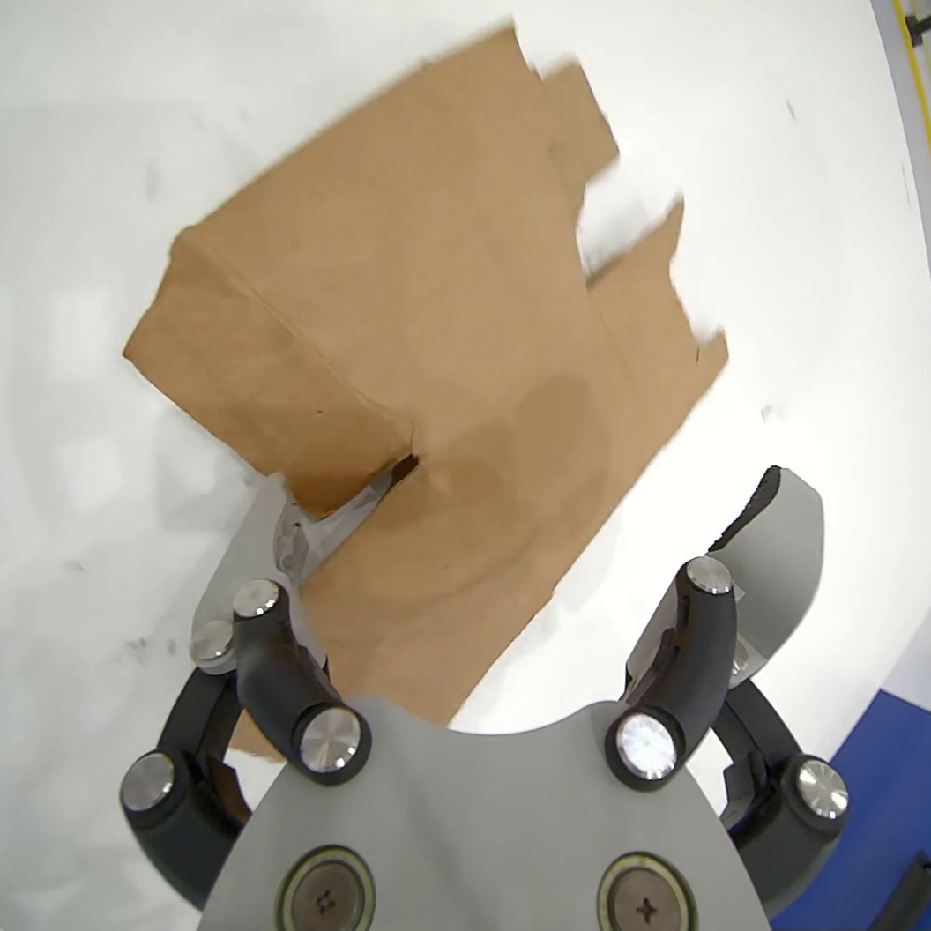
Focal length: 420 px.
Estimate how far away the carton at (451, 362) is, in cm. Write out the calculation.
Real size ≈ 15.8 cm
Edge pixels: (297, 149), (584, 547)
Size in pixels = √((584 − 297)² + (547 − 149)²) = 491 px
Distance = focal length × real size / size in pixels = 420 × 15.8 / 491 = 13.5 cm
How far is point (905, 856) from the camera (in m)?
0.271
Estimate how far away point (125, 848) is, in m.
0.114
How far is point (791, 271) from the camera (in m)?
0.217
